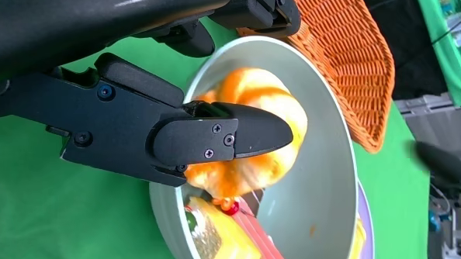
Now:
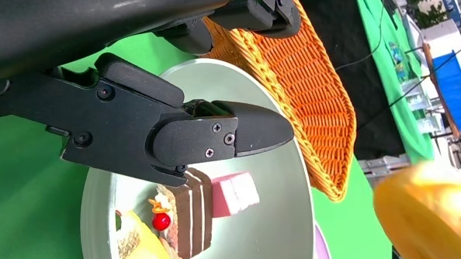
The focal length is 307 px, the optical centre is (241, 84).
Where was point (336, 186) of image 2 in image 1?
[372, 137]
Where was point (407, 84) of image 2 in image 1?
[454, 19]
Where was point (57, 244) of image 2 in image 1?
[114, 209]
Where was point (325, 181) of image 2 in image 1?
[361, 134]
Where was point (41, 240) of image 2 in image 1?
[101, 206]
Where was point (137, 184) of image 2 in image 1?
hidden
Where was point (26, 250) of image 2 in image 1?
[91, 215]
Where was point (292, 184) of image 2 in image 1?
[328, 141]
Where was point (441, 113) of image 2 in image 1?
out of view
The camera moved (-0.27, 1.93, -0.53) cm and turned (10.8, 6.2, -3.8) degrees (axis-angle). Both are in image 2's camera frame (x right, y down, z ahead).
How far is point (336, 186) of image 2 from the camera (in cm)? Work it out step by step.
Same point in image 1: (372, 137)
Lens distortion: small
Corrected for the turn = (372, 137) rotated by (-10.8, -6.2, 3.8) degrees = (334, 204)
Shift in y = 204 - 186 = 18 px
Pixels from centre = 204 - 84 = 120 px
Depth = (focal length × move down - pixels from centre × move ahead) / shift = (307 × 1.93 - 120 × (-0.53)) / 18 = (592.51 - (-63.6)) / 18 = 656.11 / 18 = 36.5 cm
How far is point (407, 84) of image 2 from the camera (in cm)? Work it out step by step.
Same point in image 1: (454, 19)
Lens distortion: small
Corrected for the turn = (454, 19) rotated by (-10.8, -6.2, 3.8) degrees = (407, 92)
Shift in y = 92 - 84 = 8 px, too small to triangulate
Depth ≈ 92.3 cm
